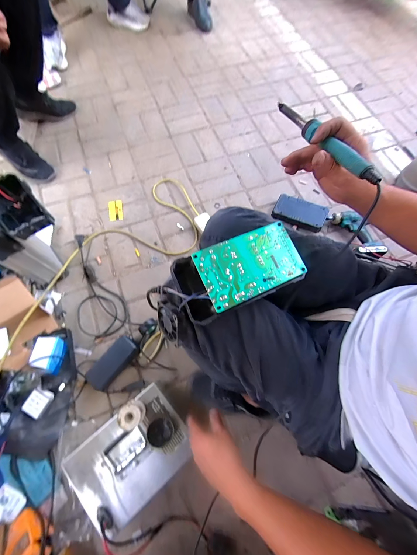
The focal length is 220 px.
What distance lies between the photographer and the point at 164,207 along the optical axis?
2.877ft

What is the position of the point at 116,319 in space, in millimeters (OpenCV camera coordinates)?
(-299, 135, 711)

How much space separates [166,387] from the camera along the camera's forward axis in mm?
652

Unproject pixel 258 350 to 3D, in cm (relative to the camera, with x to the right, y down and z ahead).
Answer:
(8.0, 11.7, 35.2)

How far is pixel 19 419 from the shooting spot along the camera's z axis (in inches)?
23.17

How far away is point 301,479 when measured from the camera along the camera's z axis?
615 mm

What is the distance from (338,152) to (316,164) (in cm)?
2.9

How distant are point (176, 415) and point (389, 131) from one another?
4.914ft

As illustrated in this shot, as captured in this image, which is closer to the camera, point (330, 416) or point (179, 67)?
point (330, 416)

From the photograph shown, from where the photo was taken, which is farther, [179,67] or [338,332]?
[179,67]

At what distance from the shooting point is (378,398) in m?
0.272

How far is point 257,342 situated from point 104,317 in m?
0.560

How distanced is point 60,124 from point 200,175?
69.4 centimetres

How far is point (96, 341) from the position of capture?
0.702 metres

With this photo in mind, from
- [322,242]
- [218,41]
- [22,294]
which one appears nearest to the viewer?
[322,242]

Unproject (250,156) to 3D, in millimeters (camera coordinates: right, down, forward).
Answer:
(184, -538, 976)

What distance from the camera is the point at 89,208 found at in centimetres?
87.1

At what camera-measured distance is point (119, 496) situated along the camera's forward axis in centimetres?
50.3

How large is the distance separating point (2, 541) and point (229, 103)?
1632mm

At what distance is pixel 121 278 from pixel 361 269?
0.695 m

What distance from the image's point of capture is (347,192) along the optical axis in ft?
1.022

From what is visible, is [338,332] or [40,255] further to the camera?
[40,255]

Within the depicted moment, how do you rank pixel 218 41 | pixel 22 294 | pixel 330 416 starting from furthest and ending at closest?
1. pixel 218 41
2. pixel 22 294
3. pixel 330 416
